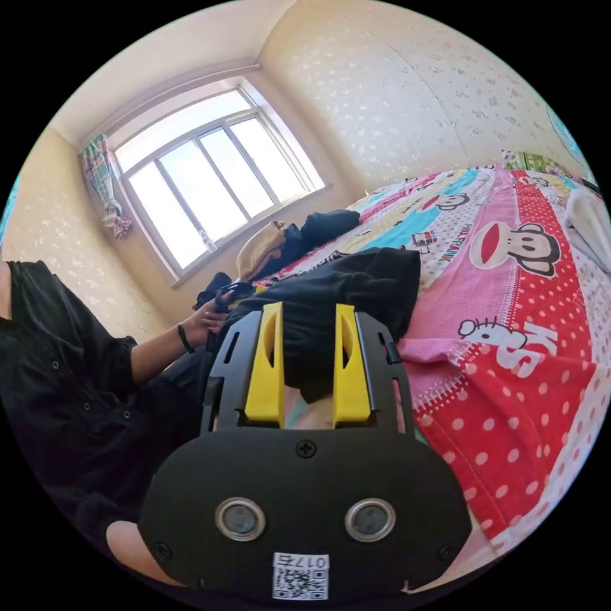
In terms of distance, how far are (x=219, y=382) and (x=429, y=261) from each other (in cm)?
33.3

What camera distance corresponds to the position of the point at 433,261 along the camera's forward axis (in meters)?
0.251

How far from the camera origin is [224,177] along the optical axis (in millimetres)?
1375

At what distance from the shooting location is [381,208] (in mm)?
716

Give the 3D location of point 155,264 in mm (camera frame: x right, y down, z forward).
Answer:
(-1329, -418, 1215)

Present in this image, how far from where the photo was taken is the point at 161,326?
4.004 feet

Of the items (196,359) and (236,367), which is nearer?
(236,367)

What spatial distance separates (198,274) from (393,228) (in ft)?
5.037

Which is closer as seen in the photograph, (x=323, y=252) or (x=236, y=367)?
(x=236, y=367)

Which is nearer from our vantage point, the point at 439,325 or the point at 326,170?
the point at 439,325

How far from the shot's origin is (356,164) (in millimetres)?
1439

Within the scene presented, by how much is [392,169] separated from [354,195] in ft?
1.984

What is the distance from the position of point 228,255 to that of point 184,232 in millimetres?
519

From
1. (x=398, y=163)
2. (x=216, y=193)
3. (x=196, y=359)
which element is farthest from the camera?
(x=216, y=193)

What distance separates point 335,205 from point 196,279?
1570 mm

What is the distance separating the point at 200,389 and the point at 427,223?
70.7 centimetres

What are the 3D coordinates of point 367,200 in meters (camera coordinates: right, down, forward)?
(0.454, -0.822, 1.134)

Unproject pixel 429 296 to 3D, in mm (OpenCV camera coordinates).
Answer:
(156, -19, 195)

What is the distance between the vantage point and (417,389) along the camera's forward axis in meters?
0.110

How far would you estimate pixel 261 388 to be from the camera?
6.8 centimetres

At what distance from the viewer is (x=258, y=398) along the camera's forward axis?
0.064 m

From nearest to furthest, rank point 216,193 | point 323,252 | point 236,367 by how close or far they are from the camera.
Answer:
point 236,367, point 323,252, point 216,193

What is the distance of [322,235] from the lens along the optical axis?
0.683 m
